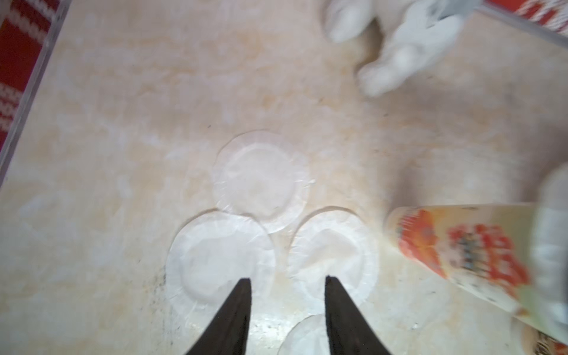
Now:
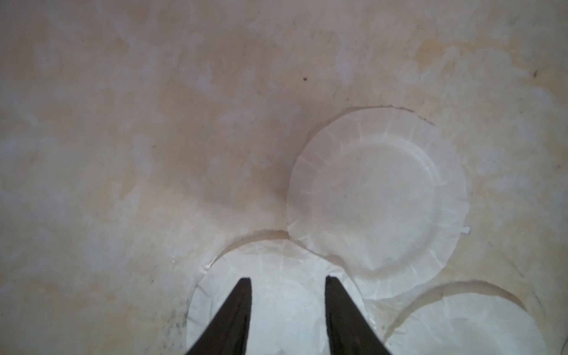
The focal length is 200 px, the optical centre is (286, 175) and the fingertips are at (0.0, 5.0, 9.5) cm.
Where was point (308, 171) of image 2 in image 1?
[220, 171]
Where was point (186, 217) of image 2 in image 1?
[155, 215]
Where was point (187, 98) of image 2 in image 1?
[146, 149]
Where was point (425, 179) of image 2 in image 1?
[283, 160]
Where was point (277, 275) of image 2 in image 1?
[216, 234]
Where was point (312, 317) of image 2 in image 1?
[242, 253]
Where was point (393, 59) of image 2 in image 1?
[251, 107]
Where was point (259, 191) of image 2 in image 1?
[196, 189]
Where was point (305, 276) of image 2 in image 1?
[232, 230]
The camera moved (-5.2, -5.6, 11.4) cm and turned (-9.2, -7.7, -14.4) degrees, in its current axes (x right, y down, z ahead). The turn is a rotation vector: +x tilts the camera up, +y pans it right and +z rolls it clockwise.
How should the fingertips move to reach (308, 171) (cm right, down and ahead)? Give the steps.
In image 1: (220, 171)
Lens distortion: small
Without the rotation = (220, 171) rotated by (9.2, 7.7, 14.4) degrees = (254, 127)
Parallax in x = 254 - 308 = -54 px
Pixels from centre = 254 - 286 = -32 px
Depth = (focal length * move right - pixels from centre * move ahead) / parallax = (200 * (-5.2) - (-32) * 11.4) / (-54) = (-1040 - (-364.8)) / (-54) = -675.2 / (-54) = 12.5 cm
Right of the camera = (x - centre x) * depth / focal length = (308 - 286) * 12.5 / 200 = 1.4 cm
Down from the camera = (y - centre y) * depth / focal length = (171 - 175) * 12.5 / 200 = -0.2 cm
Offset = (right, down, depth) - fingertips = (1.4, -0.2, 12.5) - (0.0, 5.0, 9.5) = (1.4, -5.2, 3.0) cm
If I closed now, would that point be between the fingertips? no
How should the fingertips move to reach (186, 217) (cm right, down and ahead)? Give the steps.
In image 1: (155, 215)
Lens distortion: small
Without the rotation = (155, 215) rotated by (9.2, 7.7, 14.4) degrees = (190, 153)
Parallax in y = 153 - 217 = -64 px
Pixels from centre = 153 - 175 = -22 px
Depth = (focal length * move down - pixels from centre * move ahead) / parallax = (200 * (-5.6) - (-22) * 11.4) / (-64) = (-1120 - (-250.8)) / (-64) = -869.2 / (-64) = 13.6 cm
Right of the camera: about -6.9 cm
Down from the camera: about 2.7 cm
Offset = (right, down, depth) - fingertips = (-6.9, 2.7, 13.6) - (0.0, 5.0, 9.5) = (-6.9, -2.3, 4.1) cm
If I closed now, would that point be between the fingertips? no
